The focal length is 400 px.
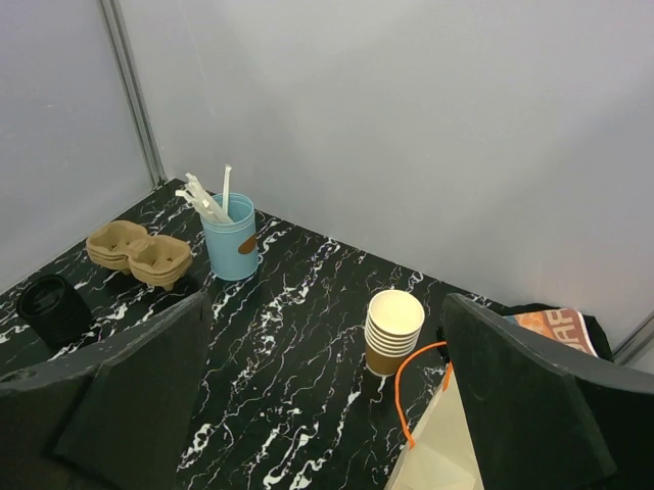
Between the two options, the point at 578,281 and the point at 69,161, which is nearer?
the point at 578,281

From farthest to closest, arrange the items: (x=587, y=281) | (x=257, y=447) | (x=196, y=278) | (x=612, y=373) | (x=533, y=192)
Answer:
(x=196, y=278) > (x=587, y=281) > (x=533, y=192) > (x=257, y=447) > (x=612, y=373)

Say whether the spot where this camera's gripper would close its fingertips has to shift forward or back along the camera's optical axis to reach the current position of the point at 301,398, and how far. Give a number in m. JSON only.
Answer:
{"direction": "forward", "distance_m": 0.532}

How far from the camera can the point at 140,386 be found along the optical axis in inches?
3.65

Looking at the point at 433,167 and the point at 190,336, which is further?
the point at 433,167

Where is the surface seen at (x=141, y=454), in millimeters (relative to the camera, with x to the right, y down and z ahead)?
(-45, 48, 93)

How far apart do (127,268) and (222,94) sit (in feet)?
1.40

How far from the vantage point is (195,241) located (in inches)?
37.23

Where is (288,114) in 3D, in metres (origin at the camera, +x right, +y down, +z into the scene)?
(-0.086, -0.274, 0.814)

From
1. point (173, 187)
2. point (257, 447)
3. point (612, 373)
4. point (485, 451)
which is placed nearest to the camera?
point (612, 373)

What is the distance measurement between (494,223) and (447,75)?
286mm

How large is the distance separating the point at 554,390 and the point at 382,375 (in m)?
0.68

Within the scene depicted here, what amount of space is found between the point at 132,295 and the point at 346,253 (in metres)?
0.47

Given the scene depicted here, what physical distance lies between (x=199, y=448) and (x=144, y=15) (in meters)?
0.84

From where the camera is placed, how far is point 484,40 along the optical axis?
57.7cm

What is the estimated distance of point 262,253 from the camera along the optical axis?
93.0cm

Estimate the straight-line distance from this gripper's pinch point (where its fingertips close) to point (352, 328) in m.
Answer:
0.66

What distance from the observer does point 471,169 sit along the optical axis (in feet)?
2.33

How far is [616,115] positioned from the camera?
560 millimetres

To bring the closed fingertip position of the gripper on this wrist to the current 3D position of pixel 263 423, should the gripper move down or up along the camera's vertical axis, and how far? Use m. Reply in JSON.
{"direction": "down", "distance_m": 0.263}

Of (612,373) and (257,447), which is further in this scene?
(257,447)

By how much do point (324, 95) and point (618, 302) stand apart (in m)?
0.67

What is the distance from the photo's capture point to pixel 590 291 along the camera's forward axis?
2.455 ft

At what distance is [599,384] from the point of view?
6.6 cm

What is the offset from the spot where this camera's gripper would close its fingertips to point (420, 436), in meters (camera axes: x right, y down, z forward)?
(0.093, 0.172, 0.257)

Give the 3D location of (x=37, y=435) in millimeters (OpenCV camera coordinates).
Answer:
(-45, 29, 61)

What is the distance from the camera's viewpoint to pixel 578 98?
1.865 feet
